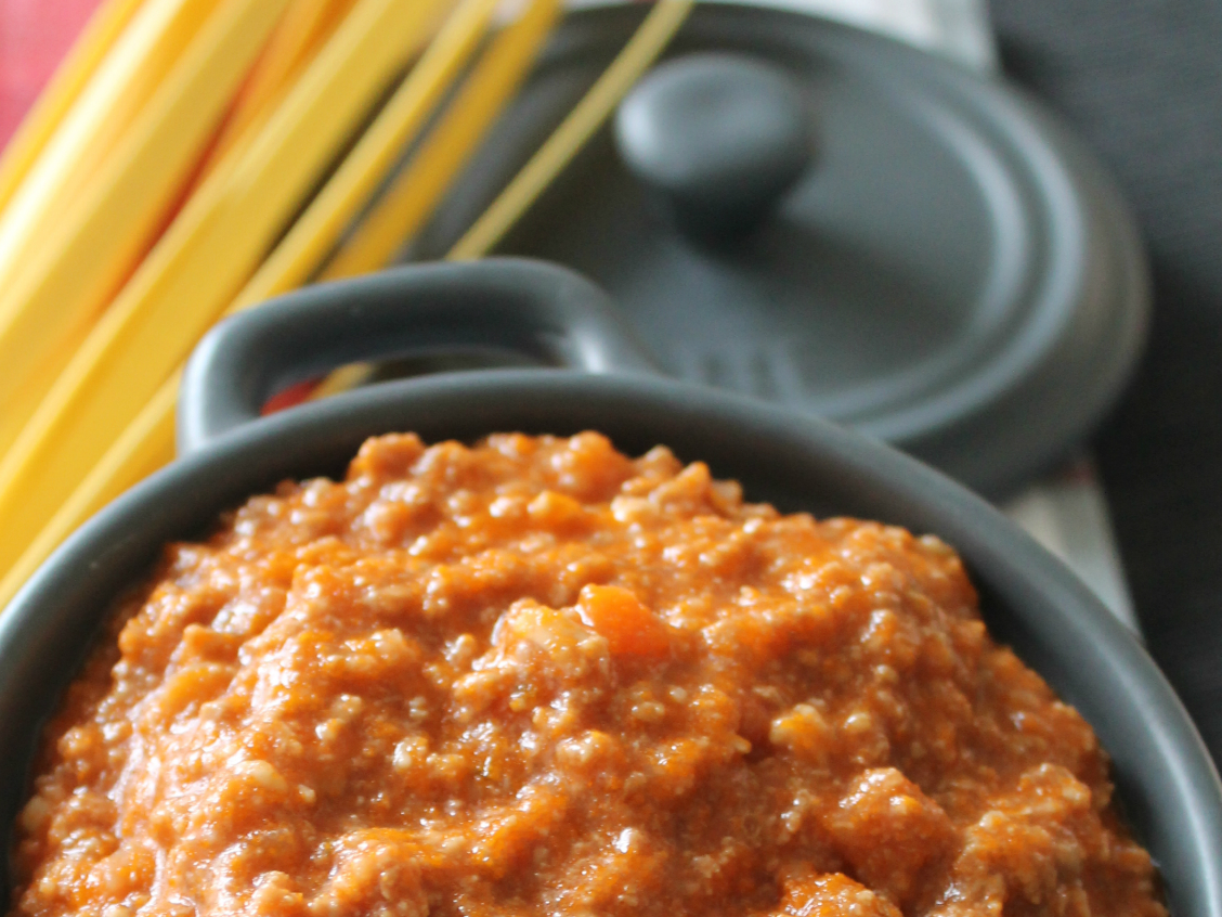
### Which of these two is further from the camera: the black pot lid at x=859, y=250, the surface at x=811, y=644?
the black pot lid at x=859, y=250

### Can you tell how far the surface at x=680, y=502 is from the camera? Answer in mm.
292 mm

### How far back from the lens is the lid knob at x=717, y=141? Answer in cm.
36.5 cm

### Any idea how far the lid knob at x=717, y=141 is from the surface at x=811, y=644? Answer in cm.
11.0 cm

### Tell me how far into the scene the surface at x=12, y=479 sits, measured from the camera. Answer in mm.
339 mm

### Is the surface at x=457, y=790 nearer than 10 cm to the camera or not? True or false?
false

